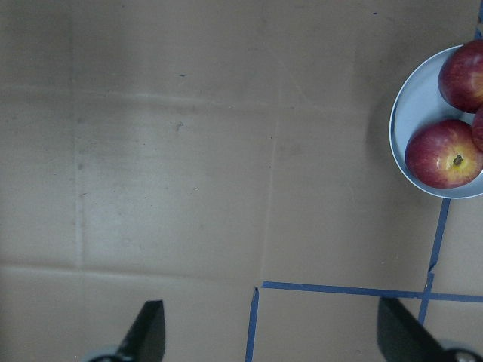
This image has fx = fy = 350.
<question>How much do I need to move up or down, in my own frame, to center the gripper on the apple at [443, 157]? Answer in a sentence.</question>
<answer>In gripper coordinates, the vertical delta from the gripper's pointing axis to the apple at [443, 157] is 6.1 centimeters up.</answer>
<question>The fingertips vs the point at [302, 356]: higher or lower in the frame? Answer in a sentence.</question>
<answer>In the frame, the fingertips appear higher than the point at [302, 356].</answer>
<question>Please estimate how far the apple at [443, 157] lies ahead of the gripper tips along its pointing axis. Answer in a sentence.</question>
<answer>In the pointing direction, the distance still to close between the jaws and the apple at [443, 157] is 22.6 centimeters.</answer>
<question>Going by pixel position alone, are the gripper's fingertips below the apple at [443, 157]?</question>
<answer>Yes.</answer>
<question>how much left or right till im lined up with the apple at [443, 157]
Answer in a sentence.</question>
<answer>To line the gripper up with the apple at [443, 157], it needs to move 20.2 centimeters to the right.</answer>
